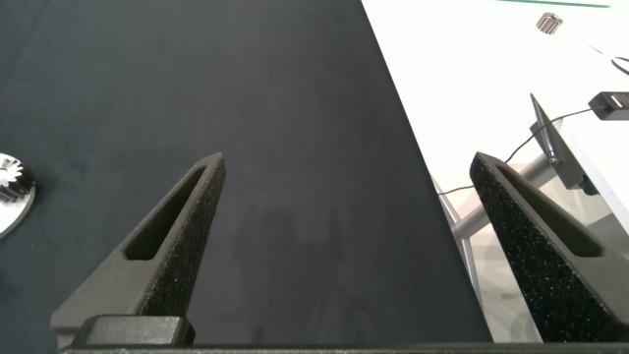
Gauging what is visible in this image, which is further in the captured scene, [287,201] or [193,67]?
[193,67]

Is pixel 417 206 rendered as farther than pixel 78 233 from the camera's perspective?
Yes

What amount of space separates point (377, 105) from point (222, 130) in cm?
25.6

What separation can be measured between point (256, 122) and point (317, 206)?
0.549 ft

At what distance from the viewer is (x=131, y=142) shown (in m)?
0.44

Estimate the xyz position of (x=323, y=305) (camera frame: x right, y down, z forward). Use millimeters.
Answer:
(6, 144, 358)

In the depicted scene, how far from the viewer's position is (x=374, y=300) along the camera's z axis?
36.8cm

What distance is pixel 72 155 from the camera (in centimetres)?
41.6

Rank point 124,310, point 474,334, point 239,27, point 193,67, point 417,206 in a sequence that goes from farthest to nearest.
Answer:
point 239,27, point 193,67, point 417,206, point 474,334, point 124,310

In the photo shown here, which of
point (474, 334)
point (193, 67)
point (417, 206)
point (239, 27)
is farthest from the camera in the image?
point (239, 27)

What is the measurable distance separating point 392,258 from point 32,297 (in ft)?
1.28

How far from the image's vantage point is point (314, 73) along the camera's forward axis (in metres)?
0.56

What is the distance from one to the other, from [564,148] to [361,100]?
0.40 metres

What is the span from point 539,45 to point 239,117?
724 mm

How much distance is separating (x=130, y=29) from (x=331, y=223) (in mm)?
499

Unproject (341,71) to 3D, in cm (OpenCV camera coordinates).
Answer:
(4.1, -19.1, 57.5)

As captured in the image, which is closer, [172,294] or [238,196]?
[172,294]

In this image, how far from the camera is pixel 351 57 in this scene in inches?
23.60

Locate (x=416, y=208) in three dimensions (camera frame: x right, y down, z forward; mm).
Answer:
(134, 43, 439)

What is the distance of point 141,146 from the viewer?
0.44 metres

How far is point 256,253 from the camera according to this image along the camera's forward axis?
37.9cm

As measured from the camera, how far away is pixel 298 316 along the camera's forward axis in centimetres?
34.9

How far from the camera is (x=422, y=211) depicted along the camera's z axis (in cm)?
43.8
